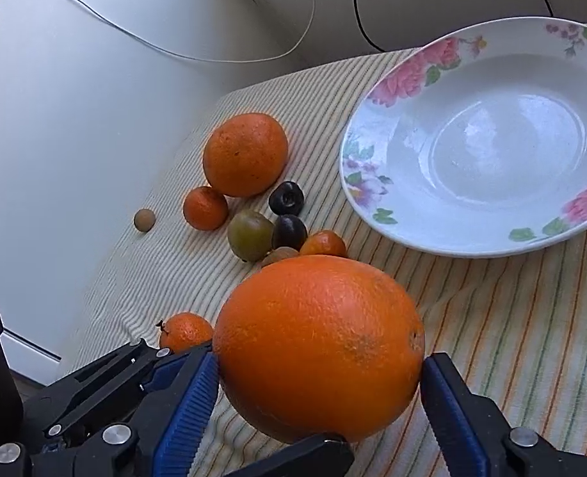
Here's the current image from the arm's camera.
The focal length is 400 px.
Which is the closer of the two, the large orange at <320, 346> or the surface at <310, 132>?

The large orange at <320, 346> is the nearer one.

Estimate how far from the lens the white floral plate at <502, 135> is. In millimetres, please.

The camera is 187 mm from the white floral plate at <502, 135>.

Quick one: depth of the surface at <497, 232> (millimetres)?

About 142 mm from the camera.

Is it the tangerine at <185, 331> or the small brown nut at <144, 219> that's closer to the camera?

The tangerine.

